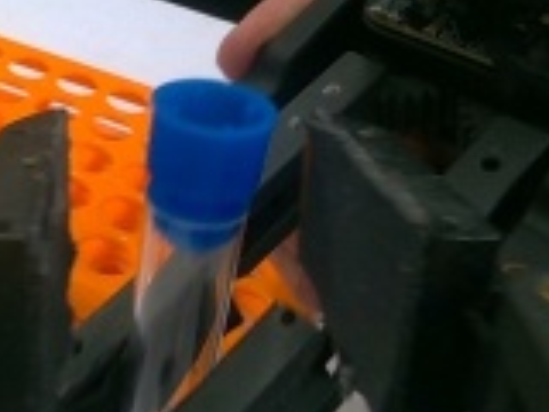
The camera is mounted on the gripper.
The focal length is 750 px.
Estimate, in the real 3D scene, the distance from the spot at pixel (42, 272) to the spot at pixel (389, 166). About 4.3 cm apart.
Under 22 cm from the camera, the spot at pixel (197, 63)? Write 1 for yes and 0 for no. 0
Is the separation between the spot at pixel (361, 327) and the camera under 20 cm? Write 1 for yes and 0 for no. 1
does the camera sit more than 3.3 cm from the spot at pixel (42, 272)
Write 1 for yes and 0 for no. 1
Tell me by how much the spot at pixel (176, 156) is farther from the camera than the spot at pixel (543, 310). 3.0 cm behind.
distance from camera to the spot at pixel (389, 166)? I'd estimate 9.3 cm.
In three-dimensional space, how far apart are the spot at pixel (176, 156) and the spot at pixel (39, 327)? Estimated: 3.8 cm.
